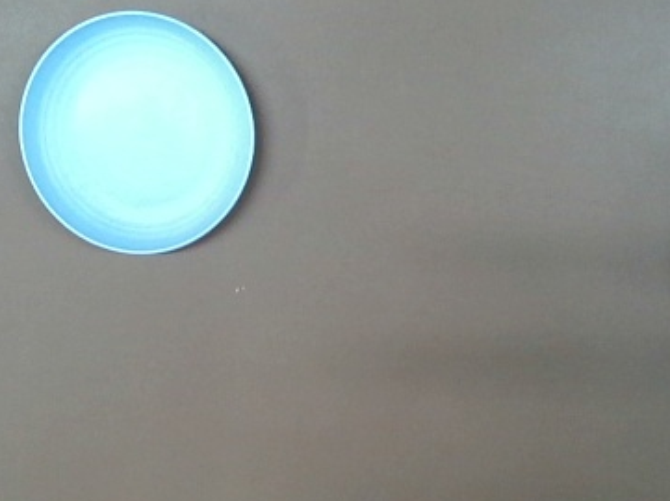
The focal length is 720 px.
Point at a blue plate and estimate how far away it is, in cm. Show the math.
Position in the image: (134, 121)
Edges: (136, 12), (136, 253)
Apparent span = 253 - 12 = 241 px
Physical span: about 19.9 cm
Depth = focal length * physical span / apparent span = 720 * 19.9 / 241 = 59.5 cm
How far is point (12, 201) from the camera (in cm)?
64.0
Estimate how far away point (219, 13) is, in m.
0.599
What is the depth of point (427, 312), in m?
0.648
